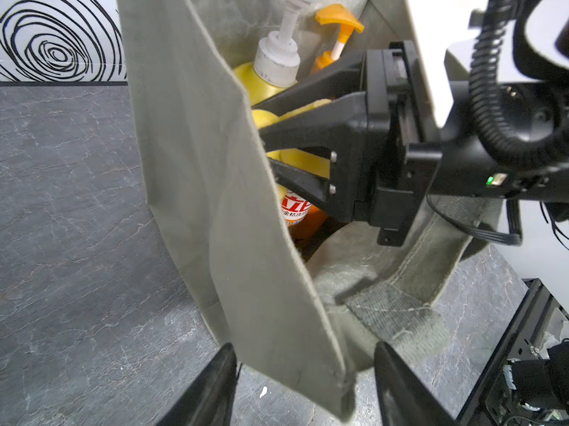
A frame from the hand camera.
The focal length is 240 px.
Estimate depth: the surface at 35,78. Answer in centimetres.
42.3 centimetres
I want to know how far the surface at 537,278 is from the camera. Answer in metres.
0.550 metres
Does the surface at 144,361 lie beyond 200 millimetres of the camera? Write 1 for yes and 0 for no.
1
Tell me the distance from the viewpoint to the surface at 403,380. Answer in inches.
2.7 inches
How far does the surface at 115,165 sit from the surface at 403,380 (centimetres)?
42.6 centimetres
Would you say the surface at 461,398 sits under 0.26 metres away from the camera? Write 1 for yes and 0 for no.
0
